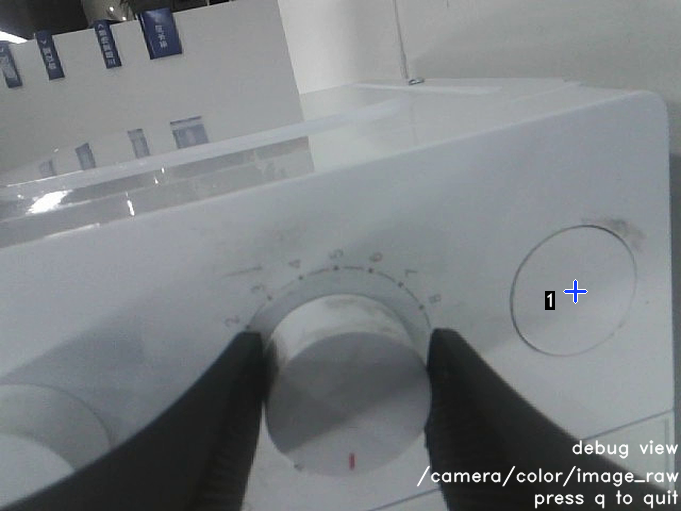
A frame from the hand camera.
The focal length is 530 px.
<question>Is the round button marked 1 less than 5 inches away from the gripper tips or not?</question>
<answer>Yes.</answer>
